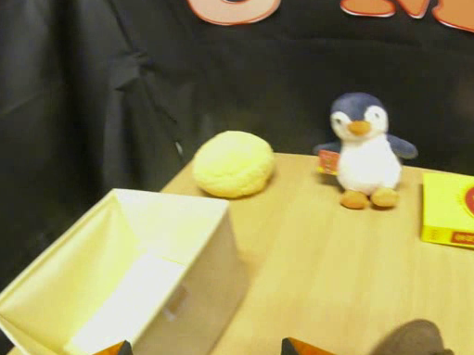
- In a left-to-right scan of the image, is the small penguin plush toy seen at (371, 148) met after or before the midpoint?
1: after
2: before
- 1
- If you stood in front of the camera, facing it, which way, right or left, would you turn your head to look straight at the small penguin plush toy seen at (371, 148)?
1: left
2: right
- 1
